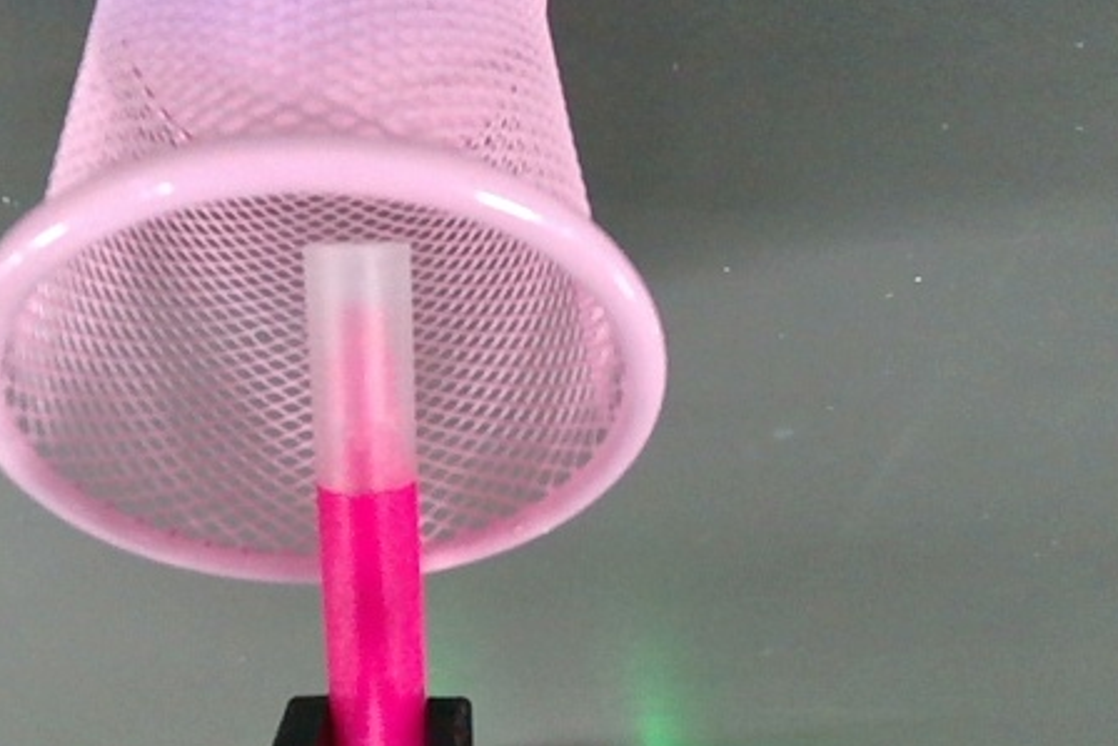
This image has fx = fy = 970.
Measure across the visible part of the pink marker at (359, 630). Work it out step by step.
True size ~ 1.4 cm
Opposite edges: (325, 632), (422, 628)
Size in pixels = sqrt((422 - 325)**2 + (632 - 628)**2) = 97 px
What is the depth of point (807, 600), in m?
0.413
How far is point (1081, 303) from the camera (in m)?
0.266
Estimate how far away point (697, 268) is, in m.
0.247
